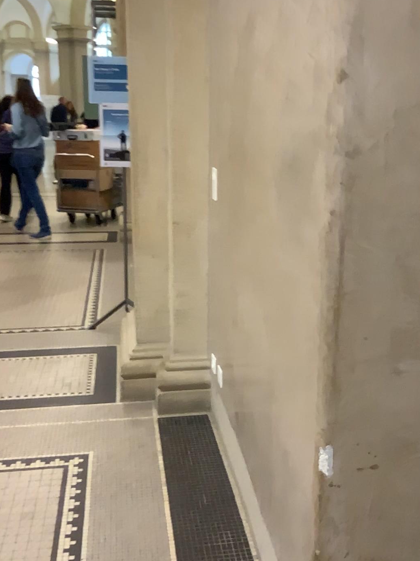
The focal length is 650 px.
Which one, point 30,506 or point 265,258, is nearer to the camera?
point 265,258

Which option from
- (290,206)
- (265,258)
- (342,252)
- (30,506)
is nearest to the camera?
(342,252)

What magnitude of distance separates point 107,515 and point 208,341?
980 mm

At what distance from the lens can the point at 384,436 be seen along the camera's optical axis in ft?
4.77

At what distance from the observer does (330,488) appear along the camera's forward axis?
150cm

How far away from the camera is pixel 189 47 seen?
2.96m

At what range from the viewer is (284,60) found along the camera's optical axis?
1.66 m

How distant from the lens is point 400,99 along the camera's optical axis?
49.9 inches

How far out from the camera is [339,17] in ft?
4.10

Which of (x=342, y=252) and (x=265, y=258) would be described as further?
(x=265, y=258)

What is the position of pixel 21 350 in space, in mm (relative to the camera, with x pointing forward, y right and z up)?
(4125, -1177, -437)

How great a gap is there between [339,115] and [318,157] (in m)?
0.13

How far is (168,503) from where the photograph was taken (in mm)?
2552

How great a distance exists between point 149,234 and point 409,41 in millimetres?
2144

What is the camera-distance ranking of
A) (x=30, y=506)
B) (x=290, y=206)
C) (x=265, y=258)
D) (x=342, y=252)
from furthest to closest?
(x=30, y=506), (x=265, y=258), (x=290, y=206), (x=342, y=252)

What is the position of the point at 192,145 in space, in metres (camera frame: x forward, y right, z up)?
(3.10, -0.08, 0.64)

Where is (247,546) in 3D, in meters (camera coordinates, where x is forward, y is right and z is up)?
(2.30, 0.13, -0.92)

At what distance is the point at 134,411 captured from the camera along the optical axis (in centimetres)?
332

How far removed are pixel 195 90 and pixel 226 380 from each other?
1.33 m

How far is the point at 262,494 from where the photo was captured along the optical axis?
2.08 meters

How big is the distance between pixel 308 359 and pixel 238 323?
2.96ft

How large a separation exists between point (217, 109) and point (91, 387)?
5.65 feet
